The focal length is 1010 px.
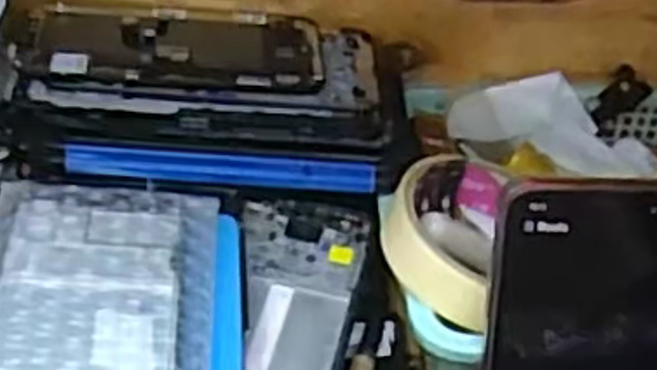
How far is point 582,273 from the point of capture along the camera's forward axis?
1.250 ft

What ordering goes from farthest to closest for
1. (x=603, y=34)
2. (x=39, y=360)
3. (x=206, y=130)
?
(x=603, y=34), (x=206, y=130), (x=39, y=360)

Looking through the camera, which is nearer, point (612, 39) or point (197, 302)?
point (197, 302)

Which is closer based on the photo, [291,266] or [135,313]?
[135,313]

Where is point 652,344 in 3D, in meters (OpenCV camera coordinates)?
(0.126, 0.062, 0.390)

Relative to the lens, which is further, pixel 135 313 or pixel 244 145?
pixel 244 145

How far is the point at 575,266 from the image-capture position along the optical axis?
381mm

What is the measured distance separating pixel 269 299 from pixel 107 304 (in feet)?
0.287

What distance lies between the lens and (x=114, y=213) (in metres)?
0.414

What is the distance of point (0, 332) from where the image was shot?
0.361m

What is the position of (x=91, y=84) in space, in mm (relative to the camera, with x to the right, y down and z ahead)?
(-105, -44, 452)

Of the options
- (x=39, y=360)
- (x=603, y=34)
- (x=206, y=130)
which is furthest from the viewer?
(x=603, y=34)

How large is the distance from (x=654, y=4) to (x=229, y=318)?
283 millimetres

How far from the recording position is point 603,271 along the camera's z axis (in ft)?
1.250

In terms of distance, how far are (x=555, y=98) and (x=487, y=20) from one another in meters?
0.056

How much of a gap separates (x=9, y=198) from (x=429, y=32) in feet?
0.746

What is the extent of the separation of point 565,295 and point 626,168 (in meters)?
0.163

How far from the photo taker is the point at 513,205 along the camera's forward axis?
1.224 feet

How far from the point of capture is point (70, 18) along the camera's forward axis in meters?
0.484

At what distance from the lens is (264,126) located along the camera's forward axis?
459mm

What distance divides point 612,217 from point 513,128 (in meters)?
0.169

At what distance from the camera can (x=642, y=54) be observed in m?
0.542

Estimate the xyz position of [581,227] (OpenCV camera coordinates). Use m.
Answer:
(0.094, 0.016, 0.377)
